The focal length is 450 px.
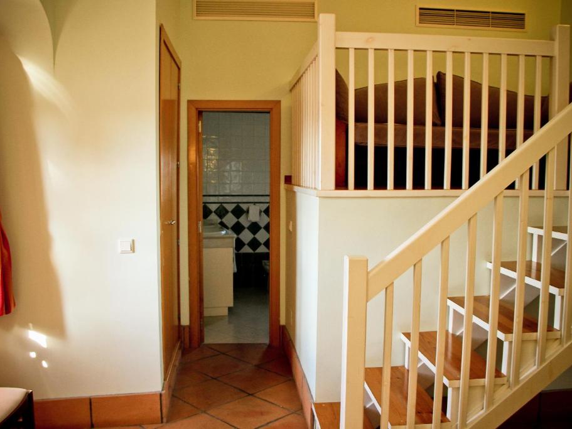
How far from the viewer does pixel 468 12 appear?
398 centimetres

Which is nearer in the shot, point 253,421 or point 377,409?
point 377,409

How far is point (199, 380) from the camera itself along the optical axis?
11.1 ft

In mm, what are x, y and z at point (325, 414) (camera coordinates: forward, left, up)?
(2501, -219, -1109)

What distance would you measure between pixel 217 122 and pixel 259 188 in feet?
3.40

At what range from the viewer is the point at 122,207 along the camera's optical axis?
8.72 ft

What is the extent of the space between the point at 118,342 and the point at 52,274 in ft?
1.83

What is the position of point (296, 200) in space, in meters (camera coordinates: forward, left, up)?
(3.35, -0.07, 0.10)

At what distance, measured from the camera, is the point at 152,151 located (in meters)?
2.66

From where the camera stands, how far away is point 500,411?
199cm

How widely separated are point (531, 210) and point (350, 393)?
1.71 meters

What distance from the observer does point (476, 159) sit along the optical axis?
309 cm

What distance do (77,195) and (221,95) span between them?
165 centimetres

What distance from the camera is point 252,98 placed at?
3.85 m

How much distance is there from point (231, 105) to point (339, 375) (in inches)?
93.0

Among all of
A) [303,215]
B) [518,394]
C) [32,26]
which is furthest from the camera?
[303,215]

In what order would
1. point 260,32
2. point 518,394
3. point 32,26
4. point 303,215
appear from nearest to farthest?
point 518,394 → point 32,26 → point 303,215 → point 260,32

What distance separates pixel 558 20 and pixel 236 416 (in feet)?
14.0

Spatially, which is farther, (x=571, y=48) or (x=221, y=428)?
(x=571, y=48)

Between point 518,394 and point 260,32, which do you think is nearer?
point 518,394

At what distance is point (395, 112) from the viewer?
3.13 meters

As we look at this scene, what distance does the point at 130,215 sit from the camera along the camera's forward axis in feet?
8.74

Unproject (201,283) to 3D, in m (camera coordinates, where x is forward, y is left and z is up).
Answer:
(4.04, 0.76, -0.62)
